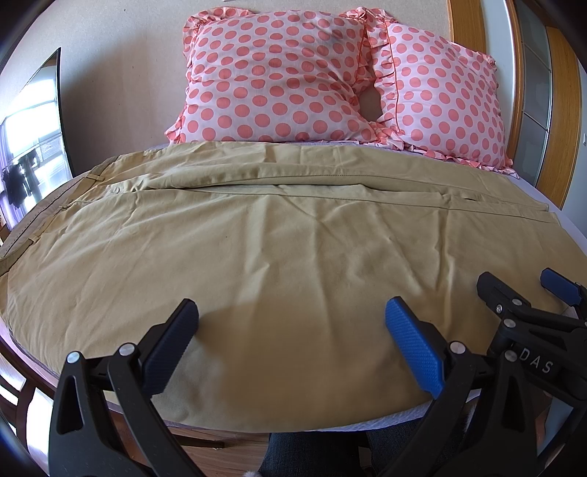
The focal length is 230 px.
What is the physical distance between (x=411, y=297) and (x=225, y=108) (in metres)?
0.435

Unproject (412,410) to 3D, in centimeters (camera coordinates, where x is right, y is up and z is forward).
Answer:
(5.4, -7.7, 6.9)

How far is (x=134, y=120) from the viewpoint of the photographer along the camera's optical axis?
52.2cm

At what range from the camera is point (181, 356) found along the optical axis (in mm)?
92

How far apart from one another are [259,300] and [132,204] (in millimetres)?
203

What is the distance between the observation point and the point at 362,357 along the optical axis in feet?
0.308

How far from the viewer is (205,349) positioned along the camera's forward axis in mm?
97

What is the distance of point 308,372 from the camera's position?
0.089 meters

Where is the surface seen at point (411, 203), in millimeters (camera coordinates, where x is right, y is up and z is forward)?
(123, 38, 210)

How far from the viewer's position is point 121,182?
0.246 metres

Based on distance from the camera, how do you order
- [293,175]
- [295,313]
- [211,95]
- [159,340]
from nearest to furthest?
[159,340], [295,313], [293,175], [211,95]

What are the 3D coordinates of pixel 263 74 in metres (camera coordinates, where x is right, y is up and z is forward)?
(-0.062, 0.348, 0.378)

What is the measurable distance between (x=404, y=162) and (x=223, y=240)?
295 mm

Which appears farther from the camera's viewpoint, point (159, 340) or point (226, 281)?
point (226, 281)

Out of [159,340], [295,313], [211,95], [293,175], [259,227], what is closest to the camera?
[159,340]

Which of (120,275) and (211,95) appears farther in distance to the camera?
(211,95)

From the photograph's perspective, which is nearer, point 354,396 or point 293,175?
point 354,396

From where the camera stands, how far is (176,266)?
0.143 m

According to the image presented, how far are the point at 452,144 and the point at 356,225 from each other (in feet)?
1.373

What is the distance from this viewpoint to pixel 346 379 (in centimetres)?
8.5

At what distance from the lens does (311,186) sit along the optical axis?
0.238 meters

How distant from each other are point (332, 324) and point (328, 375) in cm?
2.9

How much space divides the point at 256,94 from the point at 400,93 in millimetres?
335
